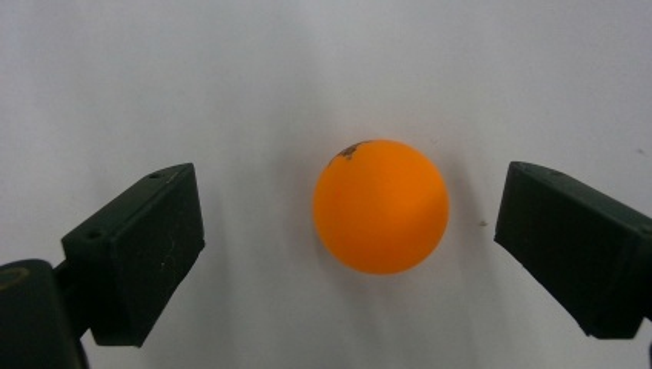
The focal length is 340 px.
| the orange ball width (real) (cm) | 3.8 |
